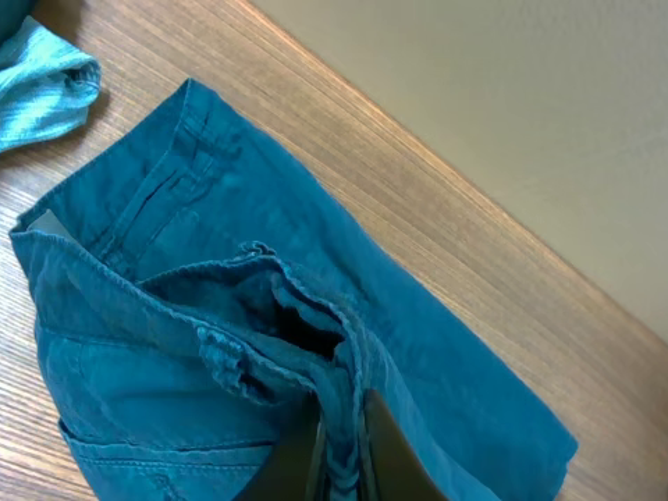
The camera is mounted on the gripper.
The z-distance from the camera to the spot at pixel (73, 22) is 31.8 centimeters.
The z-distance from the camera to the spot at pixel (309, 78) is 41.1 centimeters.
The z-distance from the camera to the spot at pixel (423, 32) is 35.7 centimeters.
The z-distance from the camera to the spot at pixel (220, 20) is 37.9 centimeters.
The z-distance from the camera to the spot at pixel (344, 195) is 39.6 centimeters.
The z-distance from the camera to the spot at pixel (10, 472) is 23.9 centimeters.
